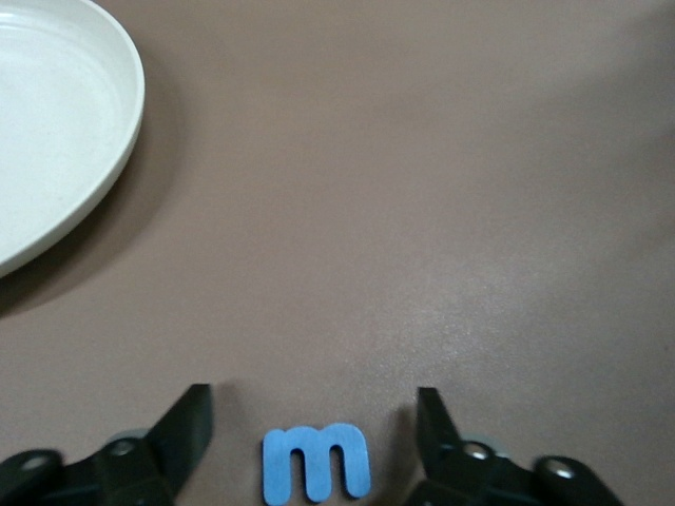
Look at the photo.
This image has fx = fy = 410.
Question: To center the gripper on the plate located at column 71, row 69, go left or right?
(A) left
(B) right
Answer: (A)

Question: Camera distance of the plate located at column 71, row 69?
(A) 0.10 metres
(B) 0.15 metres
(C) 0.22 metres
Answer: (C)

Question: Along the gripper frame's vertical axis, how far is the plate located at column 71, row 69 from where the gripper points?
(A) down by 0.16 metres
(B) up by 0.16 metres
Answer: (B)

